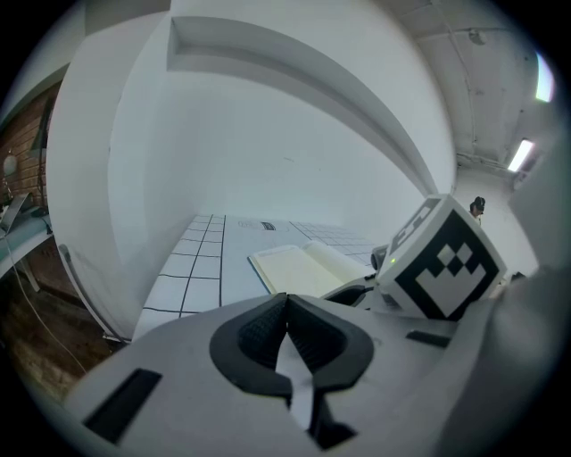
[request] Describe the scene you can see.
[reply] A dark gripper reaches over a white surface with a grid of black lines, where a book lies open. Plain white walls rise behind it, and a white cube-shaped device with a black and white marker pattern is on the right. At the left edge there is a glimpse of another area with a brick wall and a wooden floor.
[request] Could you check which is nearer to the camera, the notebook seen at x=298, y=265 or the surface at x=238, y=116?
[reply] The notebook seen at x=298, y=265
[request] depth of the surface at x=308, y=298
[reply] Roughly 0.097 metres
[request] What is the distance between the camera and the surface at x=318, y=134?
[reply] Roughly 0.552 metres
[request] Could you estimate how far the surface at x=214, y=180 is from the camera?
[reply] Roughly 0.469 metres
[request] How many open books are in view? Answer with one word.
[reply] One
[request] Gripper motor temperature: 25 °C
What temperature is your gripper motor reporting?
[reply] 25 °C
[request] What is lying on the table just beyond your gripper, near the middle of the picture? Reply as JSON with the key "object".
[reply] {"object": "open notebook"}
